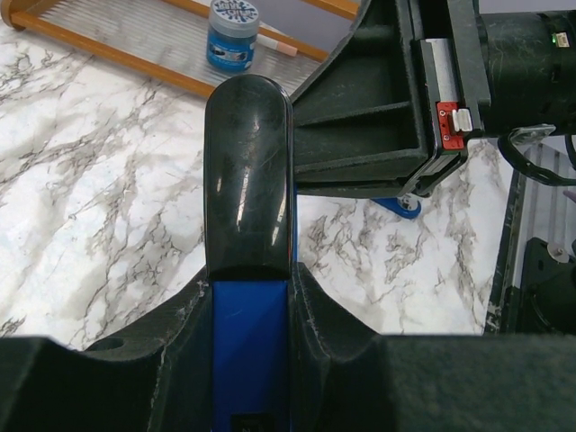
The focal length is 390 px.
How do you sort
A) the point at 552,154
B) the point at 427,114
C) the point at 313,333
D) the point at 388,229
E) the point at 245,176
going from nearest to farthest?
the point at 313,333 < the point at 245,176 < the point at 427,114 < the point at 388,229 < the point at 552,154

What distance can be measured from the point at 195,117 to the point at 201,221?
15.6cm

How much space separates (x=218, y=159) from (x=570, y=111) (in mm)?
161

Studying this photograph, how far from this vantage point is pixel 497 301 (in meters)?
0.45

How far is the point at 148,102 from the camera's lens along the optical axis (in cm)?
48.0

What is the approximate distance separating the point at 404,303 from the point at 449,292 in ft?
0.20

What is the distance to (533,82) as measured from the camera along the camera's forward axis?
6.52 inches

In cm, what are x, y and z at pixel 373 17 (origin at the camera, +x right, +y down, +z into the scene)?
(3.8, -8.8, 17.5)

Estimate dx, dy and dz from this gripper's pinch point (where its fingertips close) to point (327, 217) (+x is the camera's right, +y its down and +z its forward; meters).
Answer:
(0.056, -0.019, 0.301)

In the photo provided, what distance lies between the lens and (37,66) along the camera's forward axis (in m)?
0.47

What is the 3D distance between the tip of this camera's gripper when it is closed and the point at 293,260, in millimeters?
25

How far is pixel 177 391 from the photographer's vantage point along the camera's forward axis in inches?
2.86

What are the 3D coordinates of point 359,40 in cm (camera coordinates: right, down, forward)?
(3.1, -7.6, 17.0)

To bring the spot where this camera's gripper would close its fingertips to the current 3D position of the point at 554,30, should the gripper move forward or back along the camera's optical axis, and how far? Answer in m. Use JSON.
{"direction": "forward", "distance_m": 0.019}

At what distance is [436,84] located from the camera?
0.15 meters

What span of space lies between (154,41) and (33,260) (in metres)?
0.35

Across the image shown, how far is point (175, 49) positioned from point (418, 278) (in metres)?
0.44

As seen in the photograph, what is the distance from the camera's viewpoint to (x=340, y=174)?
16.3 centimetres

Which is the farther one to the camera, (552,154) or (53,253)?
(552,154)

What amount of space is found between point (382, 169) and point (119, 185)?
32.3cm

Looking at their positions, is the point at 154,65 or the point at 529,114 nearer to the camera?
the point at 529,114

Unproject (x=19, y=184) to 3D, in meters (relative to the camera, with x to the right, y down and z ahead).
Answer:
(-0.266, -0.032, 0.374)

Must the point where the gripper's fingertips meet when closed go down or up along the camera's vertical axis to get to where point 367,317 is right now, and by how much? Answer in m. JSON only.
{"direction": "down", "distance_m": 0.081}

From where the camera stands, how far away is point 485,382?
0.03 meters

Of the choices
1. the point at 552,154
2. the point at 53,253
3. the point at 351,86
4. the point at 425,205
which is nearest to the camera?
the point at 351,86

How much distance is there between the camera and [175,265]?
0.37m

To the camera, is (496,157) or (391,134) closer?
(391,134)
